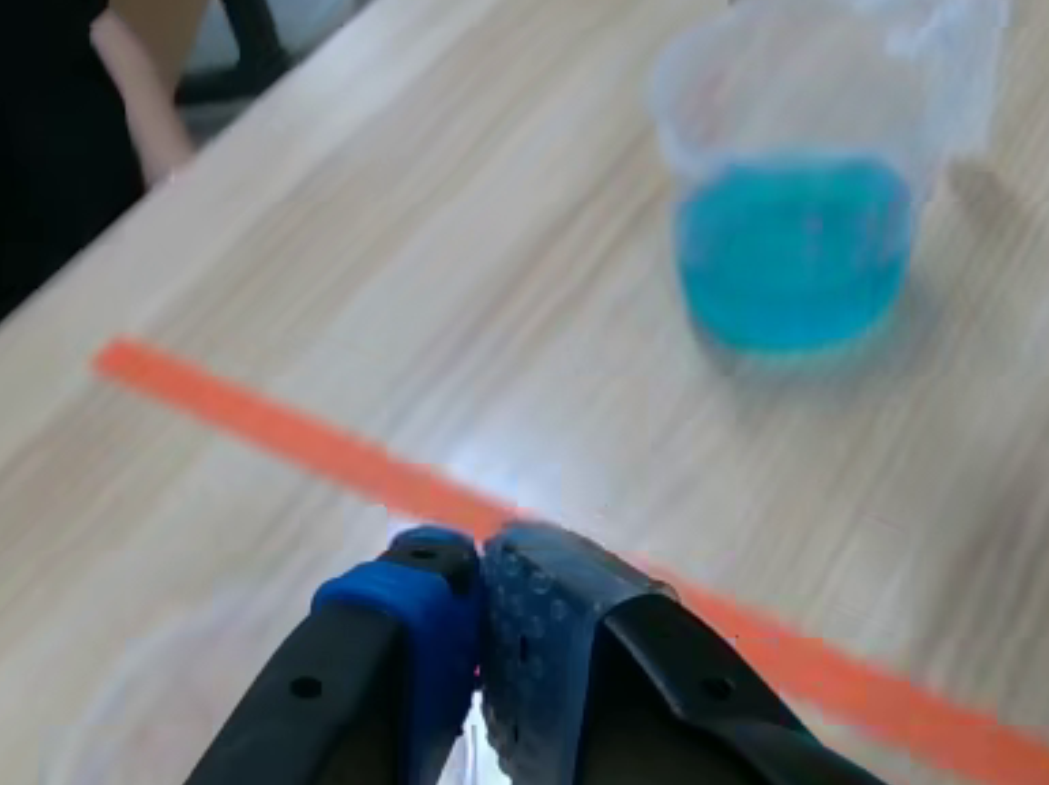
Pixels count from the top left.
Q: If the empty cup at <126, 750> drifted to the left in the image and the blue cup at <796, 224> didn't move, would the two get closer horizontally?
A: No
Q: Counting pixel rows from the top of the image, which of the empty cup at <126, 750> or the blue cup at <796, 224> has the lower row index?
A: The blue cup
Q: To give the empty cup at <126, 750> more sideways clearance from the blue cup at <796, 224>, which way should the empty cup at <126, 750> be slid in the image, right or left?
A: Left
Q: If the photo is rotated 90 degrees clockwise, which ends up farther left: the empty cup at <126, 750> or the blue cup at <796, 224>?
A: The empty cup
